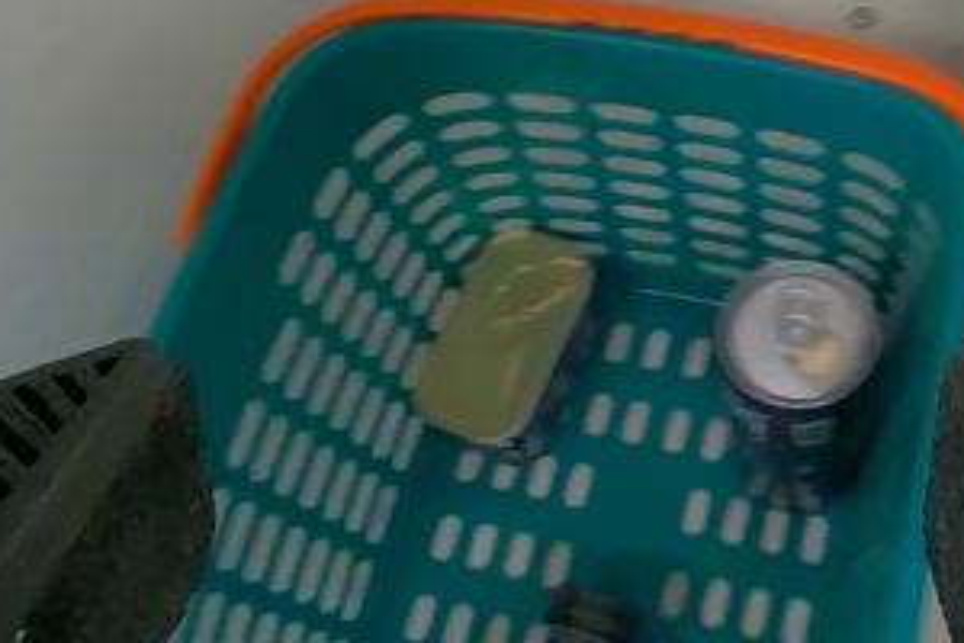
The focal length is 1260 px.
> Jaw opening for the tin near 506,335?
roughly 6.1 centimeters
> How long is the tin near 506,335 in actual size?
roughly 9.9 centimeters
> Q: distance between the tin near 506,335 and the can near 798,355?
roughly 17.3 centimeters
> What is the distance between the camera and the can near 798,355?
roughly 43.0 centimeters
